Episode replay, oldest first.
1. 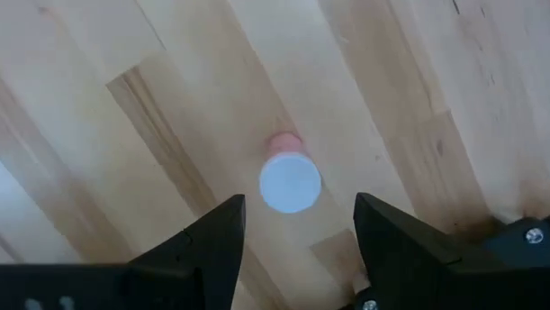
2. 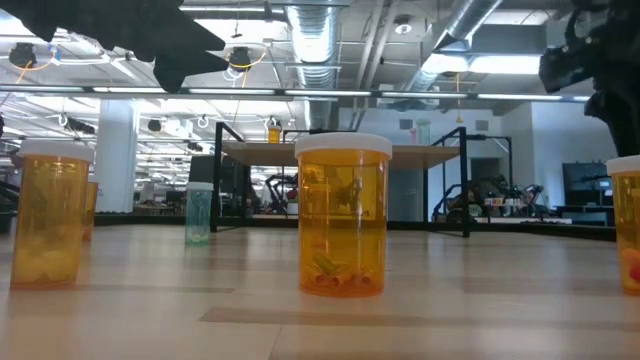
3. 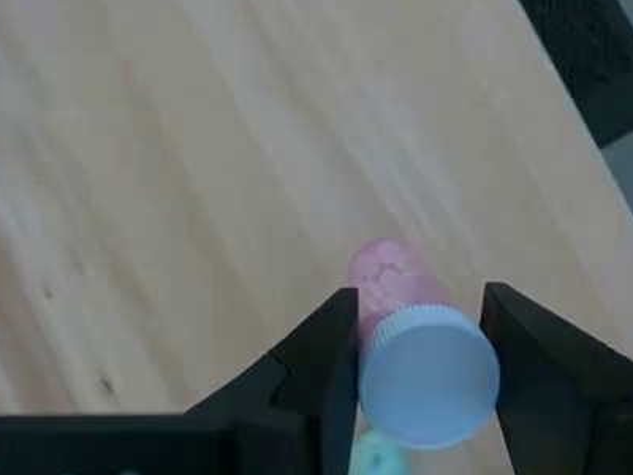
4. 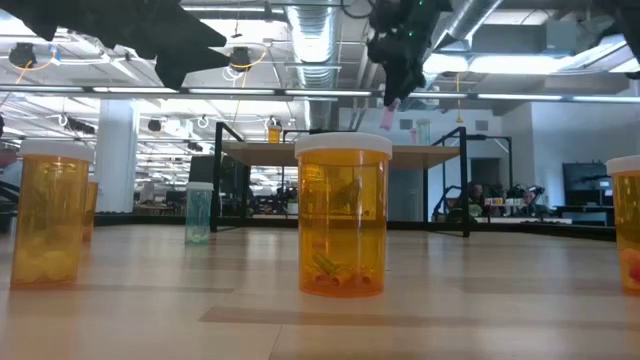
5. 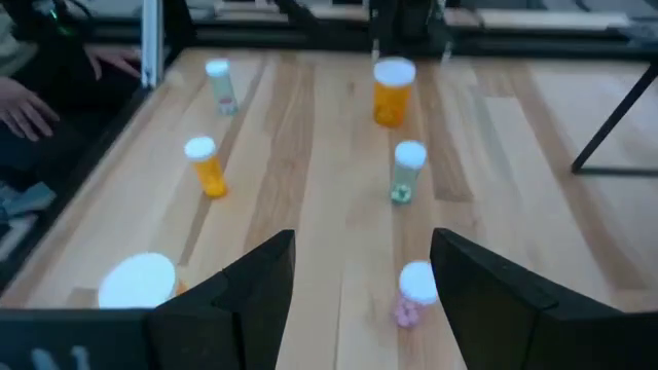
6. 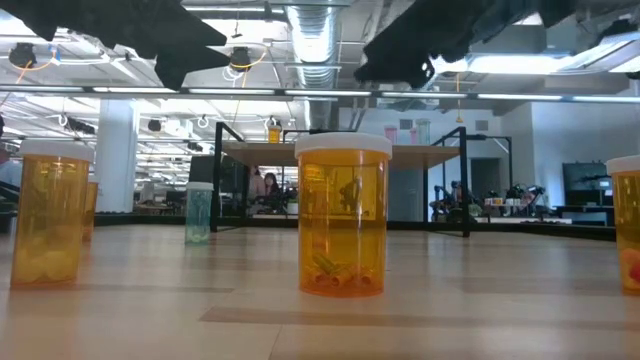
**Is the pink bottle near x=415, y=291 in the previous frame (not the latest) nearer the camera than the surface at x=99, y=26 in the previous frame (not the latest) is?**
yep

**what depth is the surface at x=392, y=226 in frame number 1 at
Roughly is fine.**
78 mm

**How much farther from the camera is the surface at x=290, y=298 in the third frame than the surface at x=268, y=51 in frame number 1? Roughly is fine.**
33 mm

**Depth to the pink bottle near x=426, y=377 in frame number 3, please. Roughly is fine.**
88 mm

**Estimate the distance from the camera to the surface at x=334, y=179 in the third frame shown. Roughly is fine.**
203 mm

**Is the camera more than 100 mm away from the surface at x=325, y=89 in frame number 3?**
yep

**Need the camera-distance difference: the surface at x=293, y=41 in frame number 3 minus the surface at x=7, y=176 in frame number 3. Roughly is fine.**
-162 mm

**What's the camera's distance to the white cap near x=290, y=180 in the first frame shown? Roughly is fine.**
128 mm

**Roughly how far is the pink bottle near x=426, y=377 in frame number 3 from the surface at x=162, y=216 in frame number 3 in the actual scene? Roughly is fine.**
148 mm

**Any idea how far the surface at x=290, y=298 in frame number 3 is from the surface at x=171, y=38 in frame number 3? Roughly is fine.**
114 mm

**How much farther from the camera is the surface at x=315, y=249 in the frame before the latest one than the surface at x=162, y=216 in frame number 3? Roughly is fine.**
89 mm

